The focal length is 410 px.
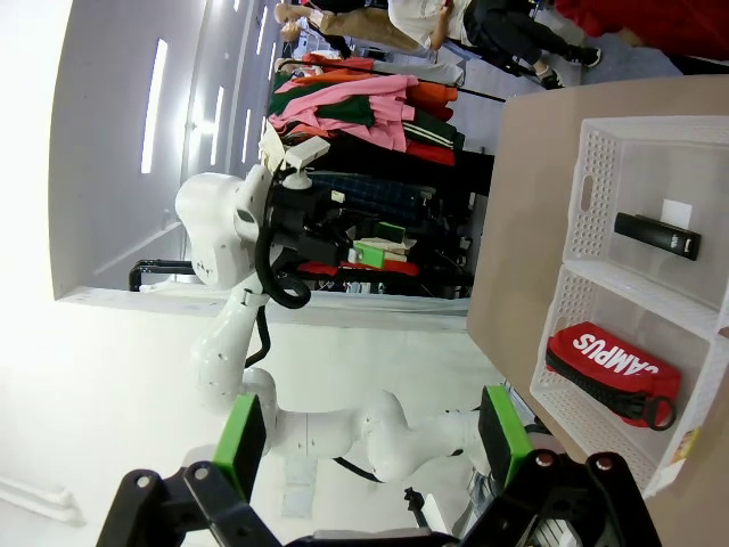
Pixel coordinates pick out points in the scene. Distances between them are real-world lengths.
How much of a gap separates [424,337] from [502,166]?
4.215 feet

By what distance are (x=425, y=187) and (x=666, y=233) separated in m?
1.731

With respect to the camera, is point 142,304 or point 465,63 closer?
point 142,304

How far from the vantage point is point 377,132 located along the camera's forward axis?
1769 mm

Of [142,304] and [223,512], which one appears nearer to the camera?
[223,512]

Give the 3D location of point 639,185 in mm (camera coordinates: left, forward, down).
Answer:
(-380, 477, -130)

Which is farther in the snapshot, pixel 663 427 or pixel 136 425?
pixel 136 425

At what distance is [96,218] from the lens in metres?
2.114

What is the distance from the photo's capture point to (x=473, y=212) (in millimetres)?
3332

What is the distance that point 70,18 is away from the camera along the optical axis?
137.1 cm

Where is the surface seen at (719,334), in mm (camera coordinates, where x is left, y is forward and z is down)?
(-340, 290, 54)

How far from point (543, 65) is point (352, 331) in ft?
5.132

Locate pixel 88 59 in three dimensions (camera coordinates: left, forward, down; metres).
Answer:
(1.539, 1.677, -1.210)

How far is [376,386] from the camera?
6.819 feet

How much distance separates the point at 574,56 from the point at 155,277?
2580 millimetres

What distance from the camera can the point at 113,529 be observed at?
70mm

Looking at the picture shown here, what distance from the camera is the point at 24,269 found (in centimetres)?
156.5

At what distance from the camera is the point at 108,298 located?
1800mm

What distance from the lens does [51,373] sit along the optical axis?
167.4 centimetres

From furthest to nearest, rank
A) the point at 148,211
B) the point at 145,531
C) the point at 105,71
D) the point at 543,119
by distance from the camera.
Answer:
the point at 148,211 > the point at 105,71 > the point at 543,119 > the point at 145,531

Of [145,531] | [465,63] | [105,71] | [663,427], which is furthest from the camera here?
[465,63]

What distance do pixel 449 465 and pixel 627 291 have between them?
2250 mm

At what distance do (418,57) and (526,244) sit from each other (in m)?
4.505
